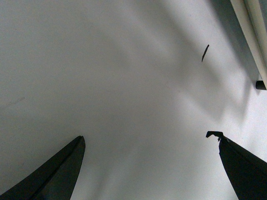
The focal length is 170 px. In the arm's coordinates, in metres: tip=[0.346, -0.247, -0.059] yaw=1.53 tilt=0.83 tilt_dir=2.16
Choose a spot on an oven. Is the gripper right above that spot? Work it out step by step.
Oven: at (254, 37)
Where the gripper would land: (123, 129)
Gap right in the image: about 0.134 m
Gap up in the image: about 0.086 m
Image right, in the arm's axes = (cos(yaw), sin(yaw)) = (cos(1.53), sin(1.53)) = (0.041, 0.999)
Image up, in the arm's axes = (-sin(yaw), cos(yaw)) = (-0.999, 0.041)
Move = gap right * image right + gap up * image up = 0.134 * (0.041, 0.999) + 0.086 * (-0.999, 0.041) = (-0.080, 0.137) m
Target = tip + move = (0.346, -0.247) + (-0.080, 0.137) = (0.266, -0.110) m
Distance to move = sqrt((-0.080)^2 + 0.137^2) = 0.159 m
Lined up (within 0.02 m)? 0.159 >= 0.02, so no
